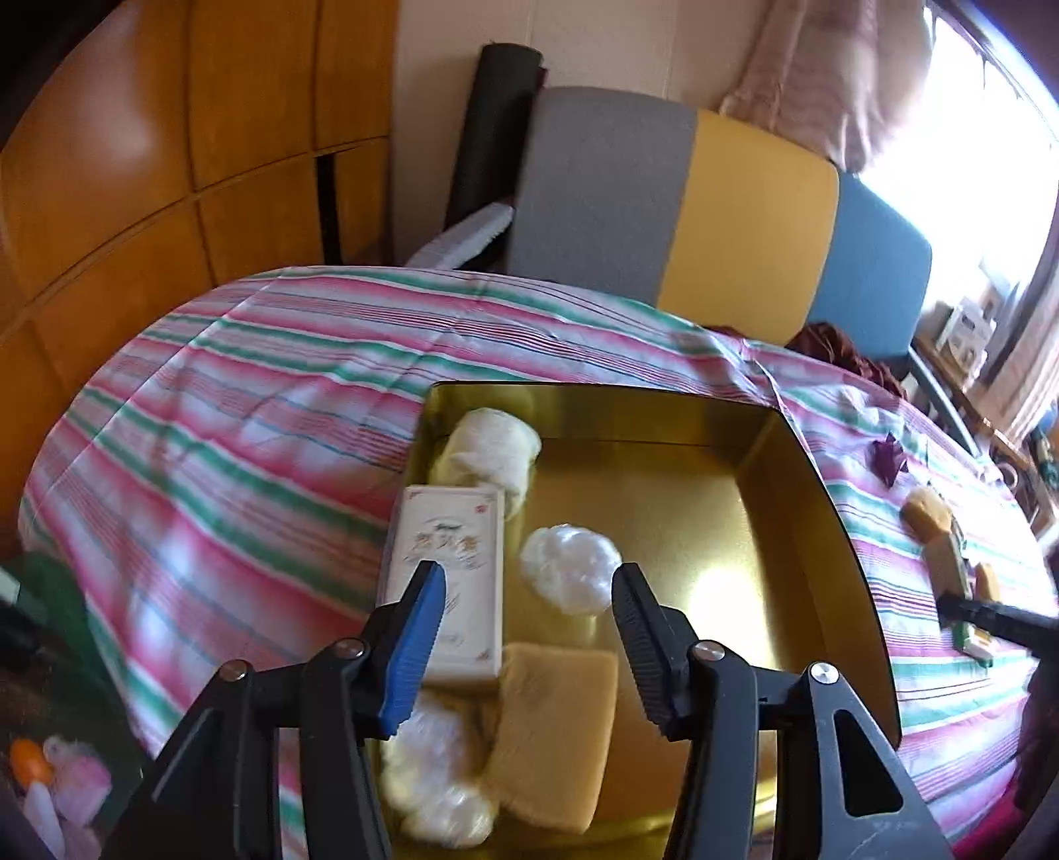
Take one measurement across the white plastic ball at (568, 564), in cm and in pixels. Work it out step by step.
Actual size ≈ 4.4 cm
Endpoints: (557, 608), (579, 527)
Size in the image = √((579 − 557)² + (608 − 527)²) = 84 px
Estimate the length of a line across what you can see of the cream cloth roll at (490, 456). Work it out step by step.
Actual size ≈ 5.6 cm
Endpoints: (448, 437), (530, 474)
Size in the image = √((530 − 448)² + (474 − 437)²) = 90 px
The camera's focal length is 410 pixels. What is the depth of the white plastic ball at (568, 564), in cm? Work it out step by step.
Distance = focal length × actual size / size in the image = 410 × 4.4 / 84 = 21.5 cm
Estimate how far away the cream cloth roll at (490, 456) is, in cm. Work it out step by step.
Distance = focal length × actual size / size in the image = 410 × 5.6 / 90 = 25.5 cm
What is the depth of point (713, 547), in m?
0.259
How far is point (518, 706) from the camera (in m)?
0.141
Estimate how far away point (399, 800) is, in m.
0.116
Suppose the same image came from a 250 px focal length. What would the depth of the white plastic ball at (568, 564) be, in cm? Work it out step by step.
Distance = focal length × actual size / size in the image = 250 × 4.4 / 84 = 13.1 cm
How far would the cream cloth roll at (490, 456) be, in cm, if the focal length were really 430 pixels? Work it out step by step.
Distance = focal length × actual size / size in the image = 430 × 5.6 / 90 = 26.8 cm
